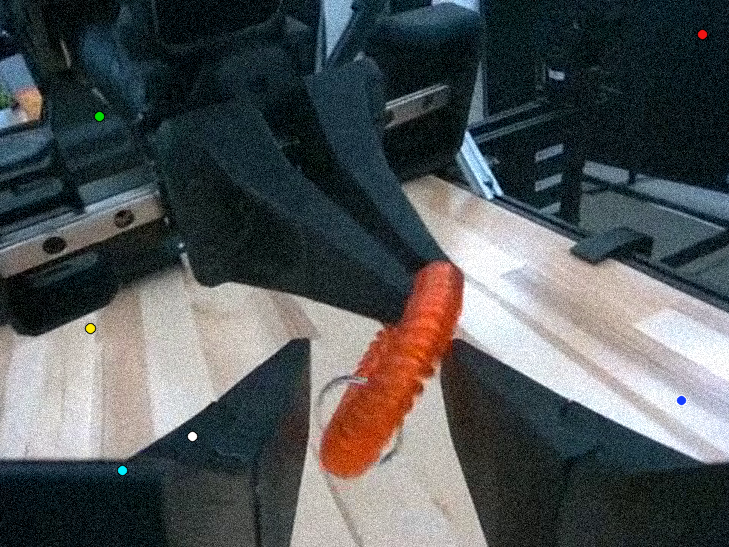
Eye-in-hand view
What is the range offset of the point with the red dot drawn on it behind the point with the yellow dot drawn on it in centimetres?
~141.3 cm
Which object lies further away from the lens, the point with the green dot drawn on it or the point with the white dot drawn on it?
the point with the green dot drawn on it
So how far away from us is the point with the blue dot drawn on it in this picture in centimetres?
~27.9 cm
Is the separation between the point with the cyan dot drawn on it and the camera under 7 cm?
yes
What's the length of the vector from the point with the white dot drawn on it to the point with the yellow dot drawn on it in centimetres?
~45.1 cm
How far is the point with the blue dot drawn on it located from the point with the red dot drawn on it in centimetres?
~211.8 cm
